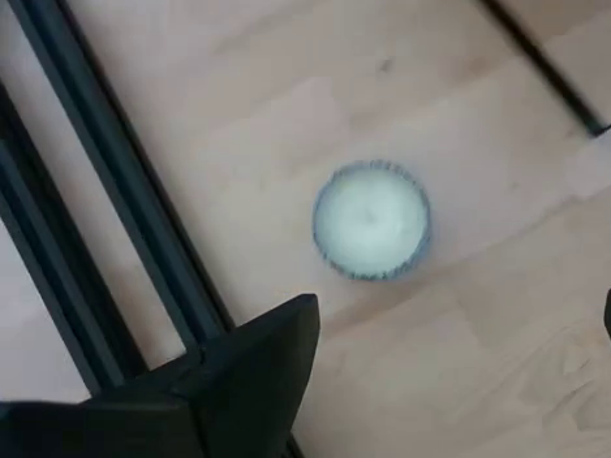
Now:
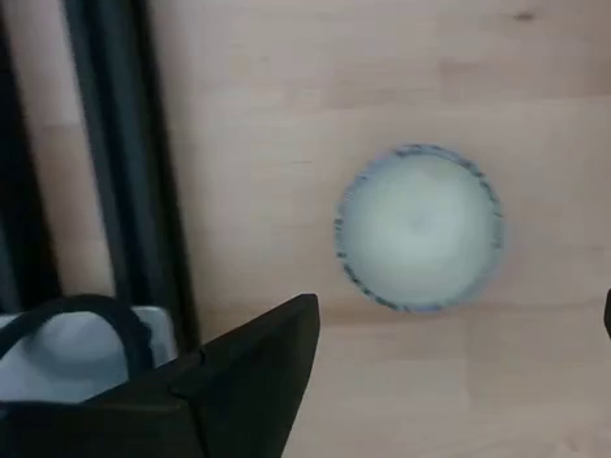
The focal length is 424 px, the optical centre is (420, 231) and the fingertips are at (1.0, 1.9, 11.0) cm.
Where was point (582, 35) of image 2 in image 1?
[429, 58]
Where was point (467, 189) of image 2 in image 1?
[390, 180]
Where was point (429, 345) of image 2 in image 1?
[429, 308]
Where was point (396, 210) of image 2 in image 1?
[349, 213]
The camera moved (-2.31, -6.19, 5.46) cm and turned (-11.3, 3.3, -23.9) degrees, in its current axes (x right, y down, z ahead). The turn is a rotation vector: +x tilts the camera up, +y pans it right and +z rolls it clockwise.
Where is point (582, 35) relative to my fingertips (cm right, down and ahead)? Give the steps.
Match in image 1: (429, 58)
Lens distortion: small
With the camera's turn undone = (429, 58) rotated by (11.3, -3.3, 23.9) degrees = (500, -30)
Parallax in x = 500 - 582 = -82 px
Pixels from centre = 500 - 420 = 80 px
Depth = (focal length · move right - pixels from centre · move ahead) / parallax = (424 · (-2.31) - 80 · 5.46) / (-82) = (-979.44 - 436.8) / (-82) = -1416.24 / (-82) = 17.3 cm
Right of the camera = (x - centre x) · depth / focal length = (582 - 420) · 17.3 / 424 = 6.6 cm
Down from the camera = (y - centre y) · depth / focal length = (35 - 231) · 17.3 / 424 = -8.0 cm
Offset = (right, down, depth) - fingertips = (6.6, -8.0, 17.3) - (1.0, 1.9, 11.0) = (5.6, -9.9, 6.3) cm
Would closing now pinch that exact spot? no
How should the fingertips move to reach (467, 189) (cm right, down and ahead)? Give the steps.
Match in image 1: (390, 180)
Lens distortion: small
With the camera's turn undone = (390, 180) rotated by (11.3, -3.3, 23.9) degrees = (406, 80)
Parallax in y = 80 - 189 = -109 px
Pixels from centre = 80 - 231 = -151 px
Depth = (focal length · move down - pixels from centre · move ahead) / parallax = (424 · (-6.19) - (-151) · 5.46) / (-109) = (-2624.56 - (-824.46)) / (-109) = -1800.1 / (-109) = 16.5 cm
Right of the camera = (x - centre x) · depth / focal length = (467 - 420) · 16.5 / 424 = 1.8 cm
Down from the camera = (y - centre y) · depth / focal length = (189 - 231) · 16.5 / 424 = -1.6 cm
Offset = (right, down, depth) - fingertips = (1.8, -1.6, 16.5) - (1.0, 1.9, 11.0) = (0.8, -3.5, 5.5) cm
Would closing now pinch that exact spot? no
